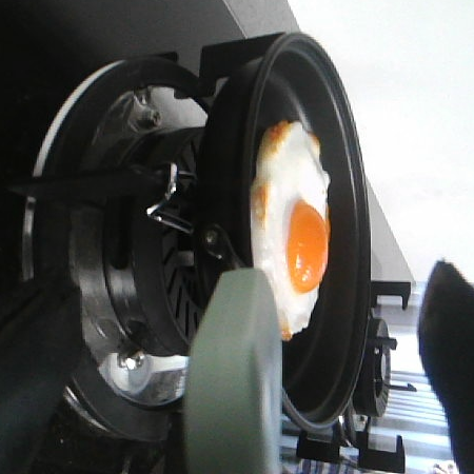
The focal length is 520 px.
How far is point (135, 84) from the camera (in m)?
0.233
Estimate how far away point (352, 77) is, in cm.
54.5
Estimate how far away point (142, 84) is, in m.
0.239
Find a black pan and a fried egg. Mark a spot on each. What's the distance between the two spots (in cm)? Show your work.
Black pan: pixel (292, 84), depth ≈ 26.0 cm
Fried egg: pixel (290, 210), depth ≈ 24.3 cm
Offset across the image ≈ 6.3 cm
Depth offset = 26.0 - 24.3 = 1.7 cm
Distance = sqrt(offset across the image^2 + depth offset^2) = sqrt(6.3^2 + 1.7^2) = 6.5 cm
